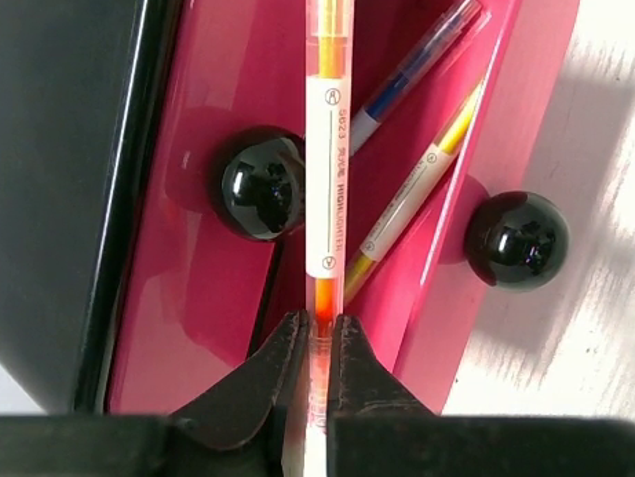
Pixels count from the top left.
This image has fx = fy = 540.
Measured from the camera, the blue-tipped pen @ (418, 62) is 19.5 centimeters away.
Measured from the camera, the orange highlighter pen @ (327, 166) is 11.7 centimeters away.
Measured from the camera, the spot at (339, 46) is 10.9 centimeters away.
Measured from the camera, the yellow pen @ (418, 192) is 19.3 centimeters away.
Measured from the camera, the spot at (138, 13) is 12.5 centimeters away.
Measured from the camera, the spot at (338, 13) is 10.7 centimeters away.
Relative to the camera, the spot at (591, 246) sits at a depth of 23.1 centimeters.
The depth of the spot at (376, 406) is 8.3 centimeters.
